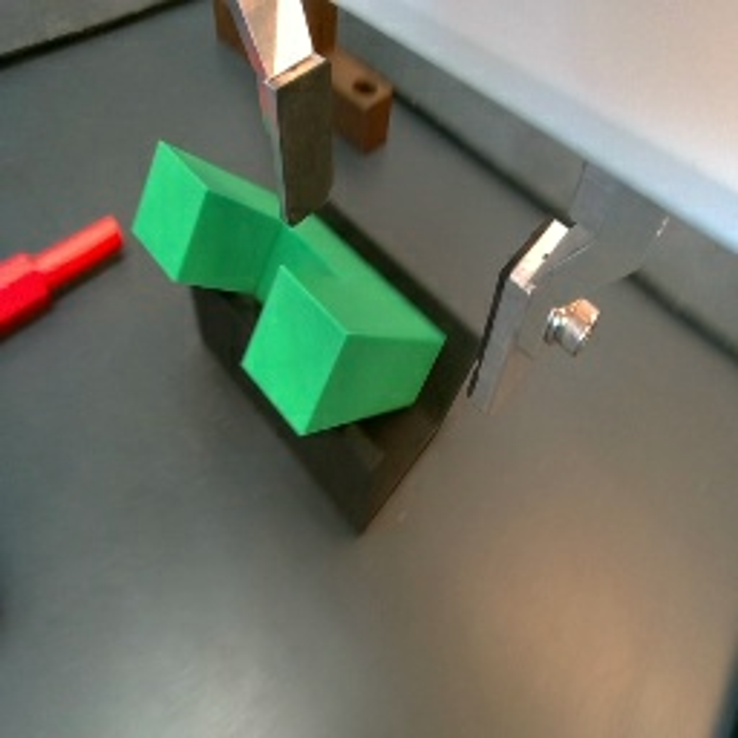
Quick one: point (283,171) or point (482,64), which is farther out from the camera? point (283,171)
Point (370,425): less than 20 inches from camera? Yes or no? Yes
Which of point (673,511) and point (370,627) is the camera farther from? point (673,511)
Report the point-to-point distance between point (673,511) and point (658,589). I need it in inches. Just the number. 1.4
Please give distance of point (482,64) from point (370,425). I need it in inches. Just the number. 6.4
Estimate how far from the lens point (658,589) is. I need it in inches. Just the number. 8.1
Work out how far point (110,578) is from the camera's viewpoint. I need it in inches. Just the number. 7.3
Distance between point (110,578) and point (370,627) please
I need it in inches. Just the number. 4.3
